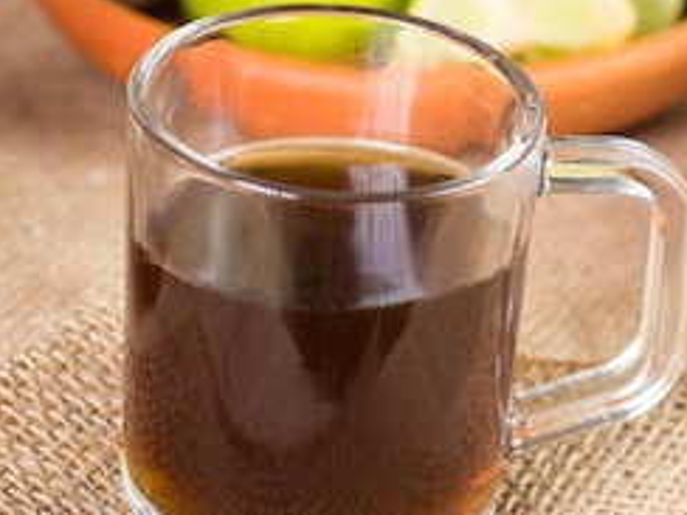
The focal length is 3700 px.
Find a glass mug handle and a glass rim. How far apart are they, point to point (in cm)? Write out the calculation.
Glass mug handle: at (660, 294), depth ≈ 65.6 cm
Glass rim: at (274, 189), depth ≈ 59.9 cm
Offset in the image plane ≈ 7.2 cm
Depth offset = 65.6 − 59.9 = 5.7 cm
Straight-line distance = √(offset in the image plane² + depth offset²) = √(7.2² + 5.7²) = 9.2 cm
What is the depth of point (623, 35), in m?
0.769
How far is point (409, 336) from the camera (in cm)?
61.1
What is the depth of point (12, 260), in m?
0.748
